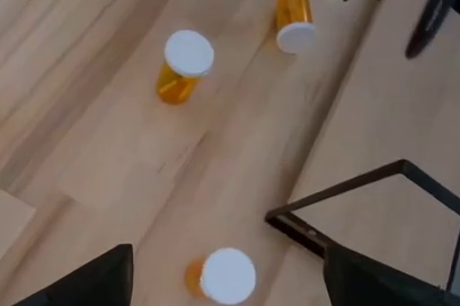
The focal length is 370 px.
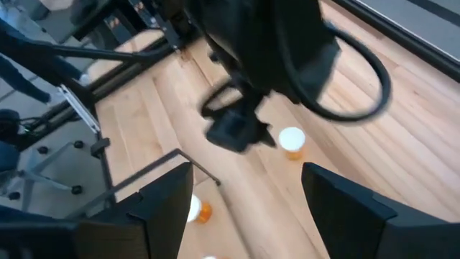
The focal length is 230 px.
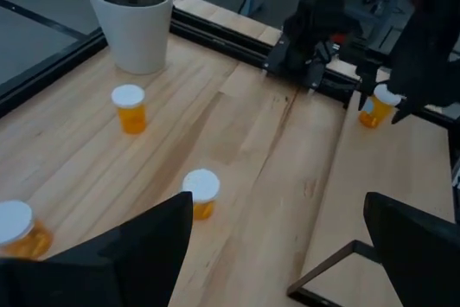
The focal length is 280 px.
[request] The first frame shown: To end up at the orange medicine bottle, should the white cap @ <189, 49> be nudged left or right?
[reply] Right
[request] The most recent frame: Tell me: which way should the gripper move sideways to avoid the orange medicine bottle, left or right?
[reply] Left
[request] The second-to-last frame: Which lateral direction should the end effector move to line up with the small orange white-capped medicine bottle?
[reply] Left
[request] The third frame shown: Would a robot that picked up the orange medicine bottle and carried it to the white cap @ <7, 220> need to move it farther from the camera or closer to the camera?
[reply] Closer
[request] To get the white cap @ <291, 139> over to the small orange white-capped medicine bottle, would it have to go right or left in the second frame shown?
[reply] Left
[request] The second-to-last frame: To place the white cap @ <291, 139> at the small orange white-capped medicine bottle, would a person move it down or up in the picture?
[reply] Down
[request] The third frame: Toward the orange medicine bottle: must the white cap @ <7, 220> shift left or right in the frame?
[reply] Right
